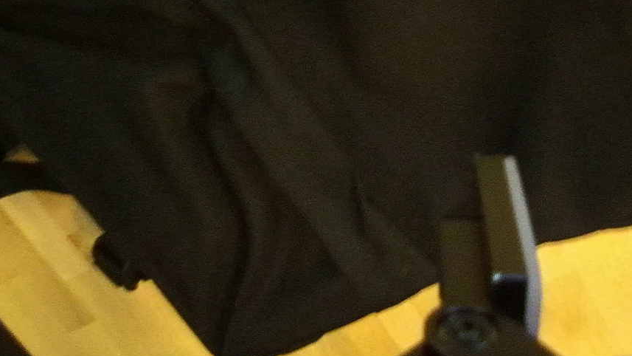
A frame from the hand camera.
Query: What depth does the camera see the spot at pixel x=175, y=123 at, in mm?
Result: Roughly 433mm from the viewpoint.
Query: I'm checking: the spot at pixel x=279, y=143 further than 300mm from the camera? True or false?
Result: true
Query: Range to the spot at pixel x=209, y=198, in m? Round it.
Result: 0.45m or so.
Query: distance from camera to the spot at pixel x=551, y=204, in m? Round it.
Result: 0.38m.
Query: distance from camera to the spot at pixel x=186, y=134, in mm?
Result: Depth: 436mm.
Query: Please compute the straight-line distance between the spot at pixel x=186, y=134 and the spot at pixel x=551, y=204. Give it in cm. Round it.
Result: Looks like 20cm.
